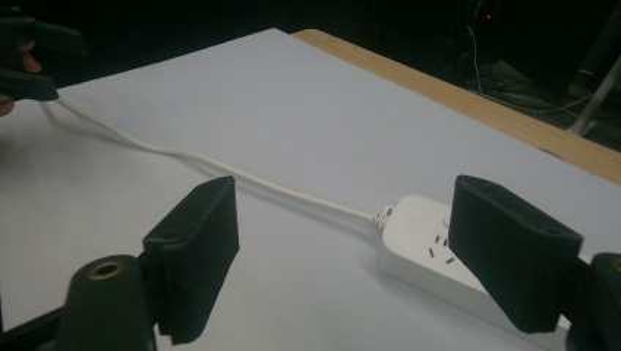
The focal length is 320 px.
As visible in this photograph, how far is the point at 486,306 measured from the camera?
0.712 feet

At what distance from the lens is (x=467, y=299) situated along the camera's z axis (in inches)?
8.76

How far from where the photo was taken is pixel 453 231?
101 mm

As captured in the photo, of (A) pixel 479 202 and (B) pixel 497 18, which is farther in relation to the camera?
(B) pixel 497 18

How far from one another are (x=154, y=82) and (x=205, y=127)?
17.1 centimetres

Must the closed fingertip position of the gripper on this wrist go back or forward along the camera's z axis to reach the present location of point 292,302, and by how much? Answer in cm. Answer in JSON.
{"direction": "forward", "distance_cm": 12.8}

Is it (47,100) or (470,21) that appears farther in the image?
(470,21)

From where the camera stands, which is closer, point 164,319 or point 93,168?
point 164,319

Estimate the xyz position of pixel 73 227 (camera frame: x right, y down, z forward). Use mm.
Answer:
(-220, 49, 294)

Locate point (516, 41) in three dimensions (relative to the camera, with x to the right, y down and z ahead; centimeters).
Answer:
(106.8, -69.2, 163.4)

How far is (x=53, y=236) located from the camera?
0.287m

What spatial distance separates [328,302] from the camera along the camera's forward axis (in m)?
0.240

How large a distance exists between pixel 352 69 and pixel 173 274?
51.7cm

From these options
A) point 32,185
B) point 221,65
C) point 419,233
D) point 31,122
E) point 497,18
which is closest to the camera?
point 419,233

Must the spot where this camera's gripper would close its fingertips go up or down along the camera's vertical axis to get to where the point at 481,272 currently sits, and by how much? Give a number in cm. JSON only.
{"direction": "down", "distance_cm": 2.0}

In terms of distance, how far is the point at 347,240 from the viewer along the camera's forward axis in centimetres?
28.1

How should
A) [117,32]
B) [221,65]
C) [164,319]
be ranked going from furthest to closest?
[117,32] → [221,65] → [164,319]

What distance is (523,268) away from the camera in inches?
2.82

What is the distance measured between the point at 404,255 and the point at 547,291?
0.552ft

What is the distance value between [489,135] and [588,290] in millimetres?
373

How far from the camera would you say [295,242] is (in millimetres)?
280

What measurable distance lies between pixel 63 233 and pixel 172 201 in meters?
0.096

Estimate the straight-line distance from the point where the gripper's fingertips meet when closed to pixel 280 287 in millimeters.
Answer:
163

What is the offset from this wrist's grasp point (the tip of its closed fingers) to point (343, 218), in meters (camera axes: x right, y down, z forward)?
(0.023, 0.034, 0.187)

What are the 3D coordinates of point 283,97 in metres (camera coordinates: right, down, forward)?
(-0.039, -0.114, 0.465)

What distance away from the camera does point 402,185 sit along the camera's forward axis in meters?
0.331

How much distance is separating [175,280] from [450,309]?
22.9 cm
